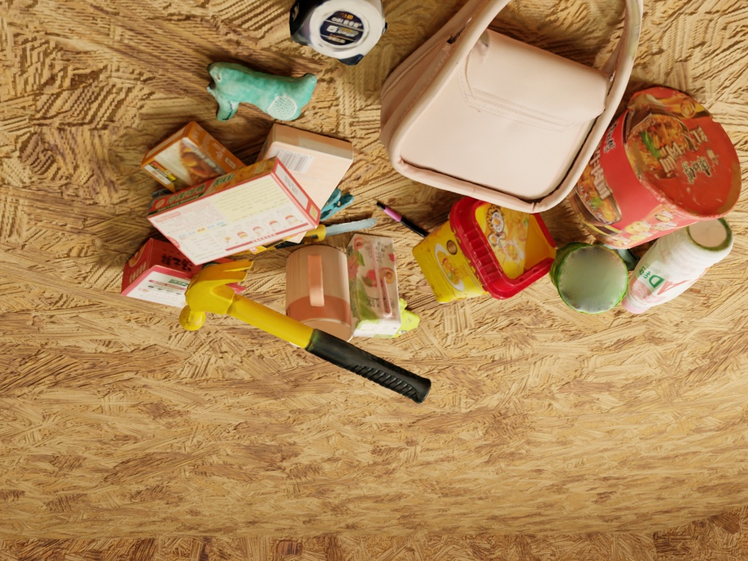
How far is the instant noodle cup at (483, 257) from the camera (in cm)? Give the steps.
Edges: (412, 250), (556, 249)
True size across the line of sight ≈ 16.1 cm
Apparent size = √((556 − 412)² + (250 − 249)²) = 144 px
Focal length ≈ 710 px
Distance = focal length × true size ÷ apparent size = 710 × 16.1 ÷ 144 = 79.4 cm
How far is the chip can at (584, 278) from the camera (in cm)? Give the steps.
Edges: (550, 276), (628, 276)
True size across the line of sight ≈ 8.9 cm
Apparent size = 628 − 550 = 78 px
Distance = focal length × true size ÷ apparent size = 710 × 8.9 ÷ 78 = 81.0 cm
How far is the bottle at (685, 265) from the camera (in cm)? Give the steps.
Edges: (623, 306), (724, 220)
True size across the line of sight ≈ 16.7 cm
Apparent size = √((724 − 623)² + (306 − 220)²) = 133 px
Distance = focal length × true size ÷ apparent size = 710 × 16.7 ÷ 133 = 89.2 cm
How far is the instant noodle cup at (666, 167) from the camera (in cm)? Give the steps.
Edges: (572, 191), (740, 191)
True size across the line of sight ≈ 16.5 cm
Apparent size = 740 − 572 = 168 px
Distance = focal length × true size ÷ apparent size = 710 × 16.5 ÷ 168 = 69.7 cm
